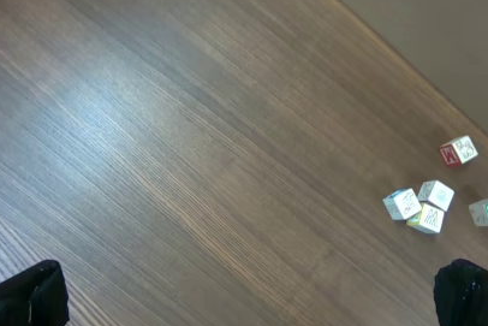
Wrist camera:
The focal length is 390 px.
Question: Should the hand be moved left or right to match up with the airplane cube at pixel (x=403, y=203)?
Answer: Going by the photo, right.

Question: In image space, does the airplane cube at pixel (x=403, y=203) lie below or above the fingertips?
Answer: The airplane cube at pixel (x=403, y=203) appears above the fingertips in the image.

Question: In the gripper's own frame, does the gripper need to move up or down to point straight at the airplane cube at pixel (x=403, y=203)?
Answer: Move the gripper down.

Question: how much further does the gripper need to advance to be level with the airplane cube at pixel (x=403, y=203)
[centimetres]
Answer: It's 33.7 cm.

